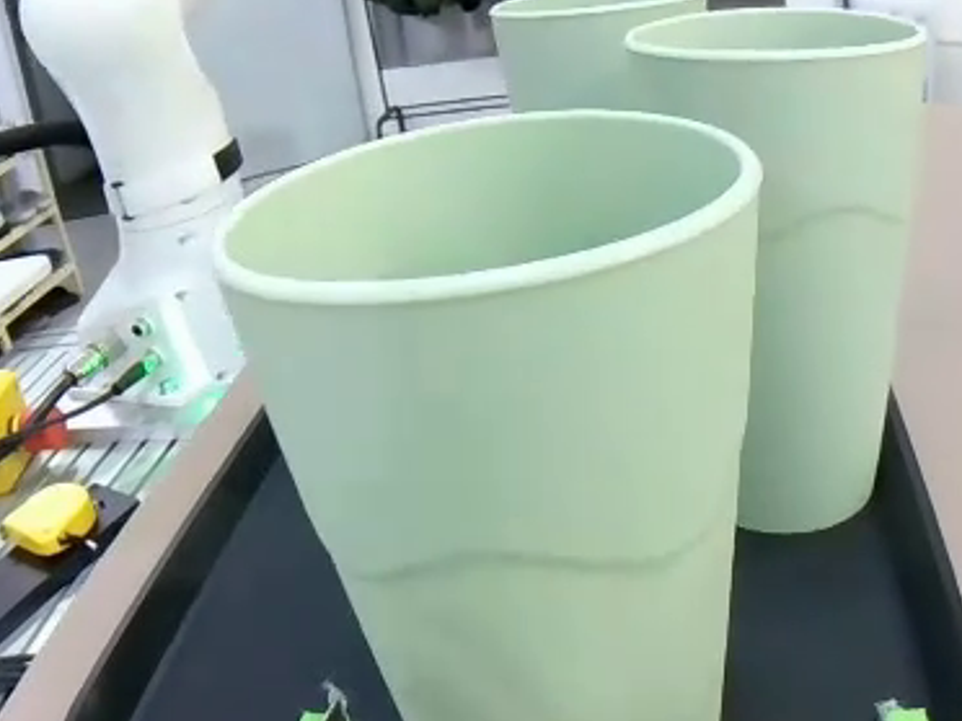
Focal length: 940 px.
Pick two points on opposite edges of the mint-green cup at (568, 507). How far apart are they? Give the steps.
Physical size ≈ 6.9 cm
Endpoints: (300, 493), (732, 517)
Size in the image = sqrt((732 - 300)^2 + (517 - 493)^2) = 433 px
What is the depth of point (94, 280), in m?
3.206
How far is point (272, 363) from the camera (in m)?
0.122
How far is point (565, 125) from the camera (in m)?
0.173
